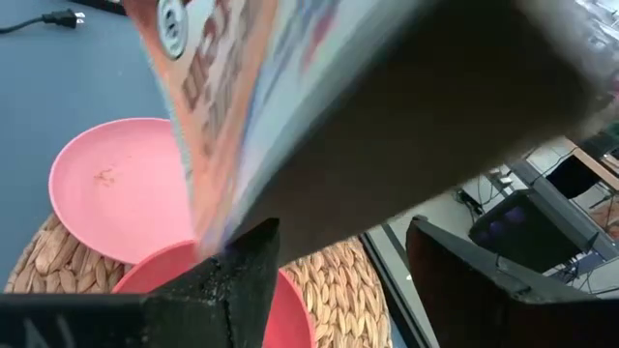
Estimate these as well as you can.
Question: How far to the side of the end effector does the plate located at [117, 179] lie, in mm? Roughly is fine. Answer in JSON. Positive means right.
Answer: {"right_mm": -213}

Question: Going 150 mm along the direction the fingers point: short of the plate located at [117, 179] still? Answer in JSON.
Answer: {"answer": true}

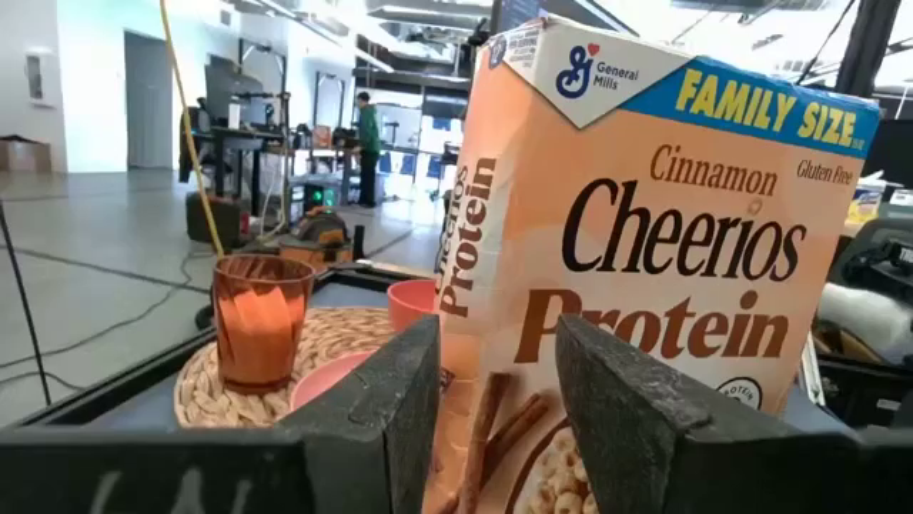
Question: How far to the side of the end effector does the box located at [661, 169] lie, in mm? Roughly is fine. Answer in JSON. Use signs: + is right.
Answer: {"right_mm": 75}

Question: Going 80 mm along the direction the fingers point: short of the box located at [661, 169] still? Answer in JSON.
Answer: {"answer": true}

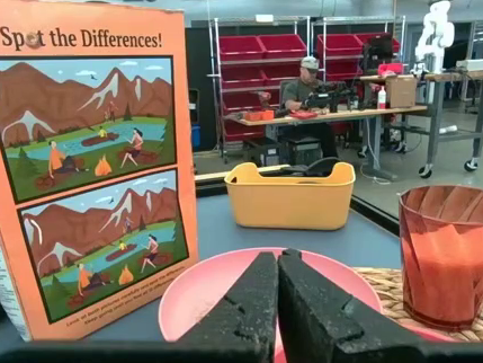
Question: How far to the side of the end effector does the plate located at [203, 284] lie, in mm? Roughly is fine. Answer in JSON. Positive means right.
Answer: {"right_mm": -46}

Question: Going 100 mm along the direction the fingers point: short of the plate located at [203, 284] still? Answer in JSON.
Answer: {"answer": true}

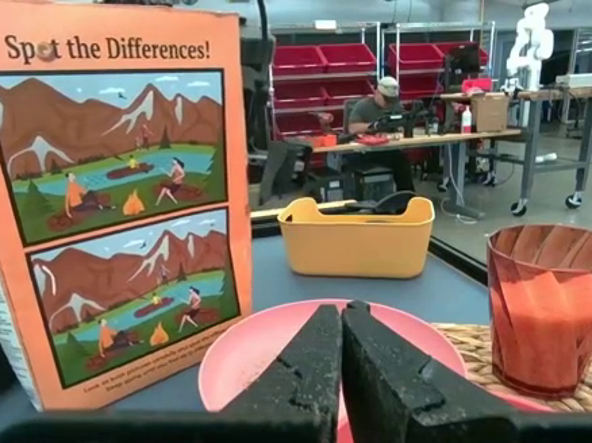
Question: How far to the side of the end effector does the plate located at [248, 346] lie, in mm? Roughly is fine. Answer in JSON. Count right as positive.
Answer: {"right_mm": -49}

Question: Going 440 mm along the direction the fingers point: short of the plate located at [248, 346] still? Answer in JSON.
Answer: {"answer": false}

